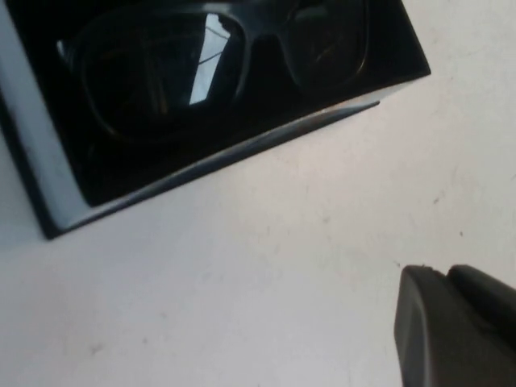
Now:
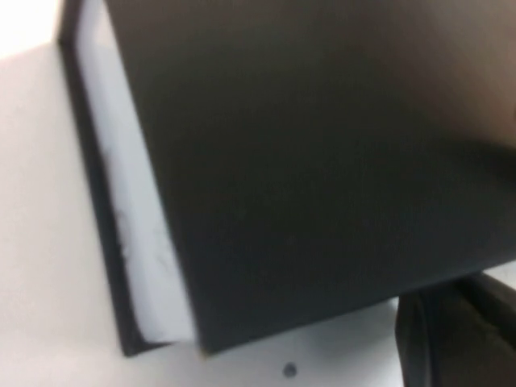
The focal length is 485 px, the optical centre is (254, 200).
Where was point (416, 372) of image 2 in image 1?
on the gripper
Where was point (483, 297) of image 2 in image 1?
on the gripper
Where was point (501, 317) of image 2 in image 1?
on the gripper
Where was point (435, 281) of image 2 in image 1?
on the gripper
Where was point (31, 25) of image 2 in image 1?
out of view
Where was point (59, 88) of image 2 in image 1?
out of view
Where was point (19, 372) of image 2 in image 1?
out of view
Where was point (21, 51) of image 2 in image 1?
out of view
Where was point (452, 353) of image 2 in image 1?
on the gripper
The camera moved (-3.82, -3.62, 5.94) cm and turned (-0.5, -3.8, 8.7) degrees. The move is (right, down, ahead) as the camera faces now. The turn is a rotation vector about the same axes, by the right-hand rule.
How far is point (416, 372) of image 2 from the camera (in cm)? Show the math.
In image 1: it moves with the camera, so can't triangulate
Depth by eye ≈ 10.2 cm
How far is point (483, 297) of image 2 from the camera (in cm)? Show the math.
In image 1: it moves with the camera, so can't triangulate
Depth by eye ≈ 9.4 cm
